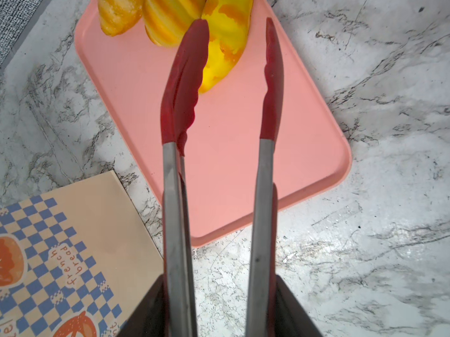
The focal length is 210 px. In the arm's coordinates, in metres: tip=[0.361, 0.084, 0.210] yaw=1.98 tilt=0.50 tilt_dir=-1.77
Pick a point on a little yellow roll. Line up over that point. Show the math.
Little yellow roll: pixel (228, 6)
Going straight down, the gripper lands at: (218, 287)
Gap right in the image ≈ -0.056 m (measured in the arm's xy plane; from this camera angle, the point appears right of the landing spot)
Gap up in the image ≈ 0.175 m
Image right, in the arm's axes = (cos(yaw), sin(yaw)) = (cos(1.98), sin(1.98)) = (-0.398, 0.917)
Image up, in the arm's axes = (-sin(yaw), cos(yaw)) = (-0.917, -0.398)
Move = gap right * image right + gap up * image up = -0.056 * (-0.398, 0.917) + 0.175 * (-0.917, -0.398) = (-0.138, -0.121) m
Target = tip + move = (0.361, 0.084) + (-0.138, -0.121) = (0.223, -0.037) m
Distance to move = sqrt((-0.138)^2 + (-0.121)^2) = 0.184 m
Lined up before the move (within 0.02 m)? 0.184 >= 0.02, so no
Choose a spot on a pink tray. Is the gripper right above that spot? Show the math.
Pink tray: pixel (128, 66)
Going straight down, the gripper lands at: (218, 287)
Gap right in the image ≈ -0.234 m
Gap up in the image ≈ 0.144 m
Image right, in the arm's axes = (cos(yaw), sin(yaw)) = (cos(1.98), sin(1.98)) = (-0.398, 0.917)
Image up, in the arm's axes = (-sin(yaw), cos(yaw)) = (-0.917, -0.398)
Move = gap right * image right + gap up * image up = -0.234 * (-0.398, 0.917) + 0.144 * (-0.917, -0.398) = (-0.039, -0.272) m
Target = tip + move = (0.361, 0.084) + (-0.039, -0.272) = (0.322, -0.188) m
Distance to move = sqrt((-0.039)^2 + (-0.272)^2) = 0.275 m
Lined up (within 0.02 m)? 0.275 >= 0.02, so no
